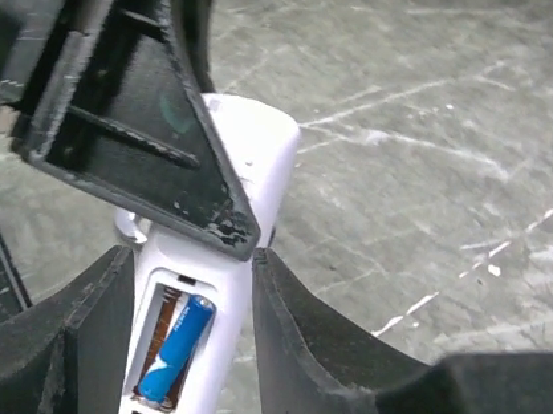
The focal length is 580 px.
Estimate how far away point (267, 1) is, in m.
0.50
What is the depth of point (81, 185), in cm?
19.7
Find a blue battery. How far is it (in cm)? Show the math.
Location: (179, 344)
Edges: (147, 400), (206, 298)
Span in the image = √((206 − 147)² + (400 − 298)²) = 118 px
Real span ≈ 4.3 cm
Distance = focal length × real span / span in the image = 580 × 4.3 / 118 = 21.1 cm
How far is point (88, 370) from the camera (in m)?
0.09
